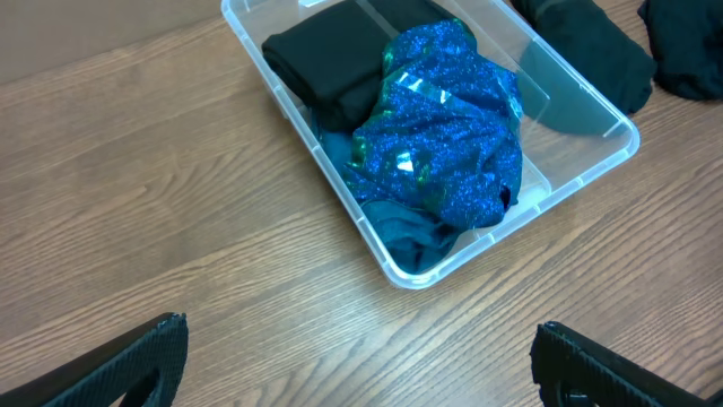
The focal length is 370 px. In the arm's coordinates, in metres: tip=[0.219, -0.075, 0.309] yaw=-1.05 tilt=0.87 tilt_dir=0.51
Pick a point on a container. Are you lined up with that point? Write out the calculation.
Container: at (578, 136)
Going straight down, the gripper lands at: (356, 358)
Gap right in the picture ≈ 0.233 m
Gap up in the picture ≈ 0.219 m
Picture right, in the arm's axes = (cos(yaw), sin(yaw)) = (cos(-1.05), sin(-1.05)) = (0.498, -0.867)
Picture up, in the arm's axes = (-sin(yaw), cos(yaw)) = (0.867, 0.498)
Move = gap right * picture right + gap up * picture up = 0.233 * (0.498, -0.867) + 0.219 * (0.867, 0.498) = (0.306, -0.093) m
Goal = tip + move = (0.219, -0.075) + (0.306, -0.093) = (0.525, -0.168) m
Distance to move = sqrt(0.306^2 + (-0.093)^2) = 0.320 m
Lined up (within 0.02 m)? 0.320 >= 0.02, so no
